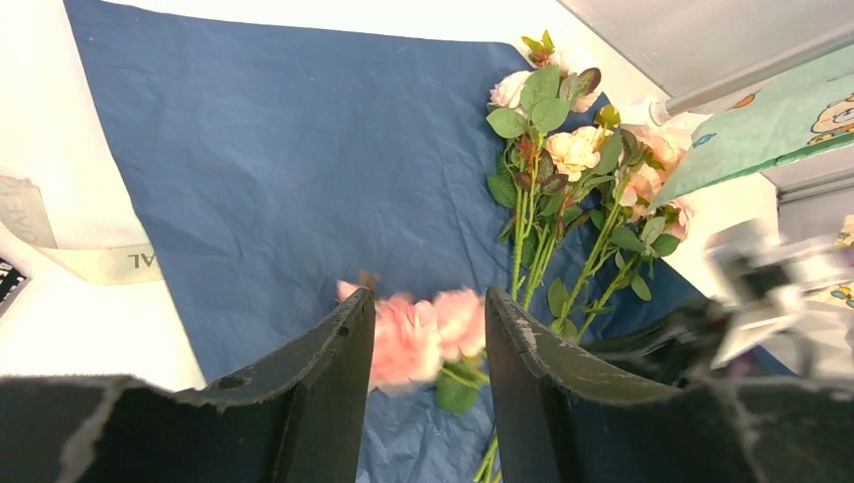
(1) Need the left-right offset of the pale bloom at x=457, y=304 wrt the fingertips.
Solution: Around 23 millimeters to the right.
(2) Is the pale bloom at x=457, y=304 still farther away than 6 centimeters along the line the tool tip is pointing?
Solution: Yes.
